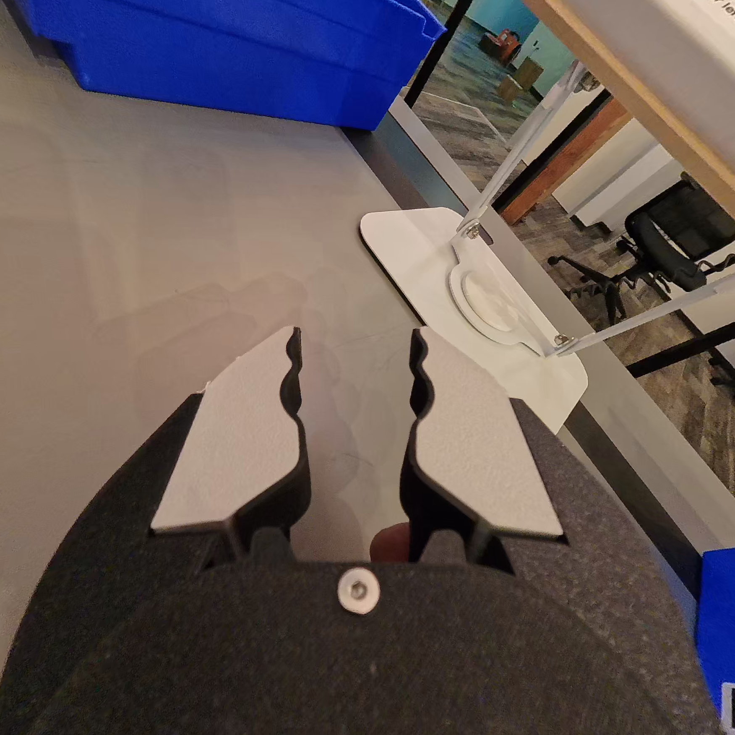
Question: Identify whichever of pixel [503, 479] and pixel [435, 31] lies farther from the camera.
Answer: That's pixel [435, 31].

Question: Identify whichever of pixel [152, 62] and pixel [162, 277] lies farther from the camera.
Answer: That's pixel [152, 62].

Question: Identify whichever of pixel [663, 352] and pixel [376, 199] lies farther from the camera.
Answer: That's pixel [663, 352].

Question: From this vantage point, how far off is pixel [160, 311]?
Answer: The depth is 15.7 centimetres.

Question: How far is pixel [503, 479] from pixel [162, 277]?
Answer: 17.6 centimetres or so.

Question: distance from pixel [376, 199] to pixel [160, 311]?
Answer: I get 22.1 centimetres.

